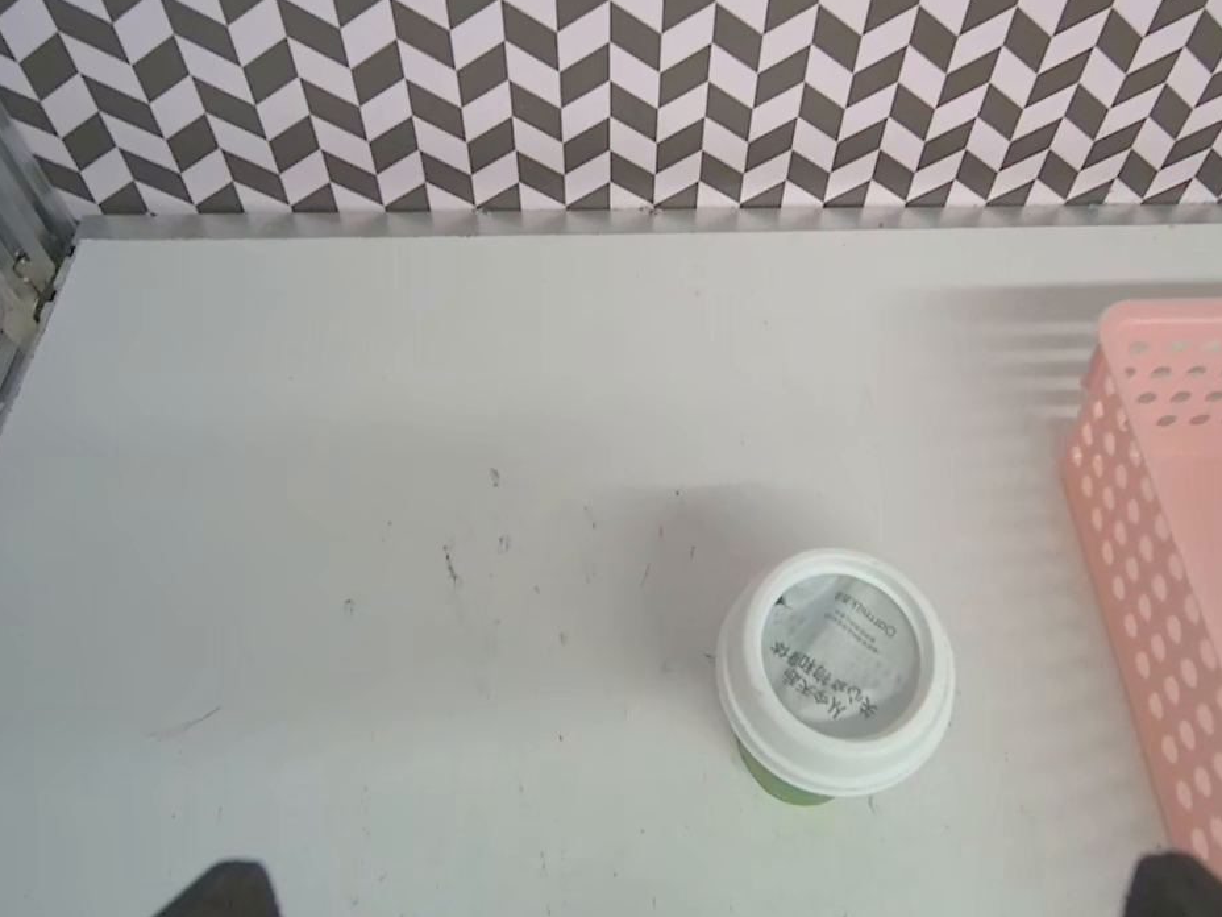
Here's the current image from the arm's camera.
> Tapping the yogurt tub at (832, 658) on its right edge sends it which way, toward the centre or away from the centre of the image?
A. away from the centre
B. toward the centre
B
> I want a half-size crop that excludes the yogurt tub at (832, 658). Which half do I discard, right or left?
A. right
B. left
A
